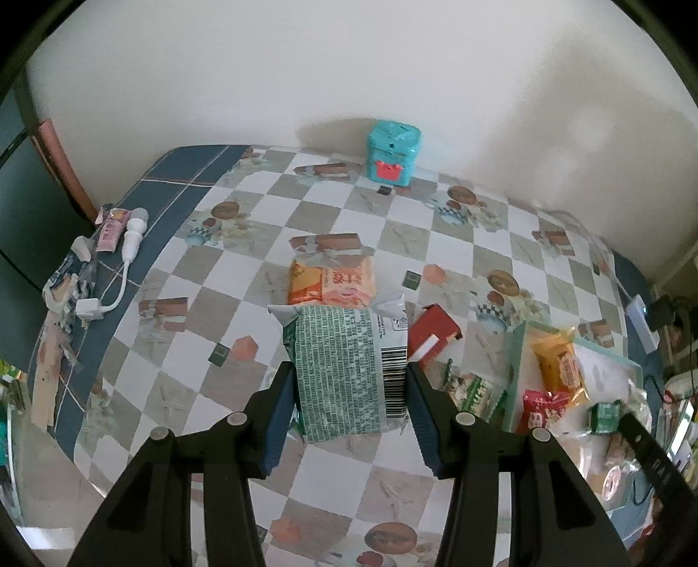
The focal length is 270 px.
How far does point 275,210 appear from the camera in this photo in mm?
384

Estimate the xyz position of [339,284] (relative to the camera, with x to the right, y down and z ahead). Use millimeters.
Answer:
(-9, -16, 276)

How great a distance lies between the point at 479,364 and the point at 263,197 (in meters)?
0.394

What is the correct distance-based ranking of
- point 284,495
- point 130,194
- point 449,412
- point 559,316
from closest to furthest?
point 449,412, point 284,495, point 559,316, point 130,194

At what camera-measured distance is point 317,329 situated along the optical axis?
0.114 metres

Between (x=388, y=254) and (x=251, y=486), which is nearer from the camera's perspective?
(x=251, y=486)

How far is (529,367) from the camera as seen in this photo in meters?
0.264

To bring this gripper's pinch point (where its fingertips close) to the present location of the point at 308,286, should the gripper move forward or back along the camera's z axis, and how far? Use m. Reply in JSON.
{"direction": "forward", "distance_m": 0.149}

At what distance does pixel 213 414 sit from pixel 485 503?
278 mm

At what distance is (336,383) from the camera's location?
0.110 metres

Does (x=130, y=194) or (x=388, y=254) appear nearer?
(x=388, y=254)

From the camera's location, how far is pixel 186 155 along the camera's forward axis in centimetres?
48.9

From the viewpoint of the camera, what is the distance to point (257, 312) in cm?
30.2

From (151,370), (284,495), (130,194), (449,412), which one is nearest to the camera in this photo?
(449,412)

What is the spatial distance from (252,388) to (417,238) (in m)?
0.284

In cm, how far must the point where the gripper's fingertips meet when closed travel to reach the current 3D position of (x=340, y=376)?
2.0

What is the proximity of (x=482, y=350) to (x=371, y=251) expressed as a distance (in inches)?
7.34

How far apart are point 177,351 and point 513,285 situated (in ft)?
1.476

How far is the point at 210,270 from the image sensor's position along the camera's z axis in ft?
1.083

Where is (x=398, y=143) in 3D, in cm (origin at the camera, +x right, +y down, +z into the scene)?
(7.3, -22.8, 34.0)

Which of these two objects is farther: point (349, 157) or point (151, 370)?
point (349, 157)

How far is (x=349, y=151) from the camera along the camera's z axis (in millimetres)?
457

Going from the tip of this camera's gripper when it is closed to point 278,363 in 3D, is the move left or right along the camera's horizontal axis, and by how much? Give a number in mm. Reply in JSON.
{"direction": "left", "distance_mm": 74}

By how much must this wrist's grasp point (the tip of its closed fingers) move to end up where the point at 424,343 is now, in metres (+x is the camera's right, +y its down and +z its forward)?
(0.077, 0.009, 0.130)

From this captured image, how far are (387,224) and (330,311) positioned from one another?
0.929ft

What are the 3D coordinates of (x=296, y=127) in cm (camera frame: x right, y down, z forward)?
(-10.0, -33.5, 43.8)

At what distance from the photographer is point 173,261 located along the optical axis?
33.7 cm
